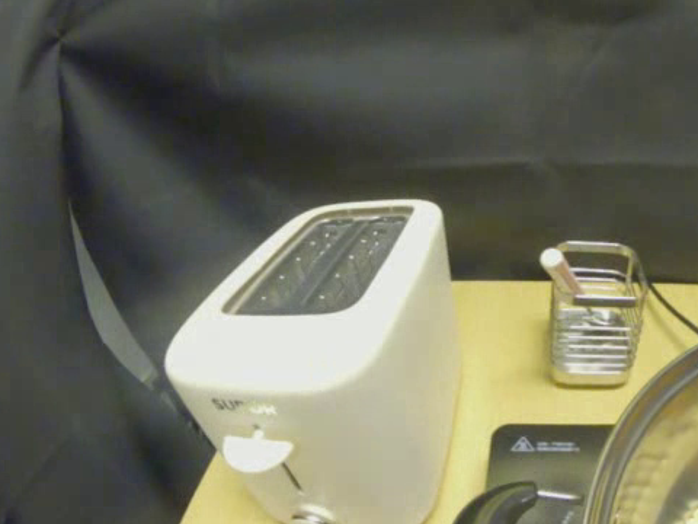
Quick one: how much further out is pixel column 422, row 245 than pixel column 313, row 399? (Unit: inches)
Approx. 4.0 inches
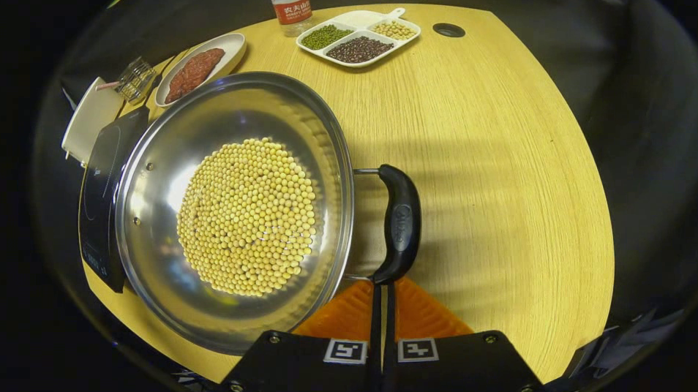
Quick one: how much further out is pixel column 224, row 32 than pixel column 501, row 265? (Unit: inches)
Approx. 8.2 inches
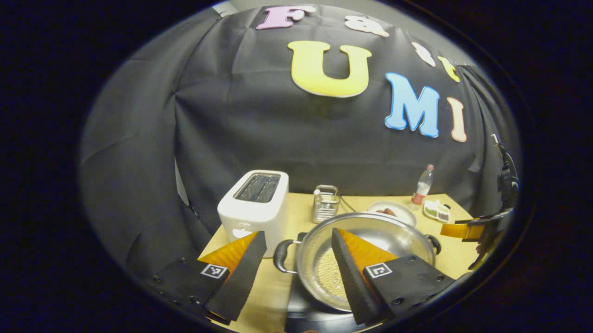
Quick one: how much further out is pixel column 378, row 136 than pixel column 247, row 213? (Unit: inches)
Approx. 10.9 inches
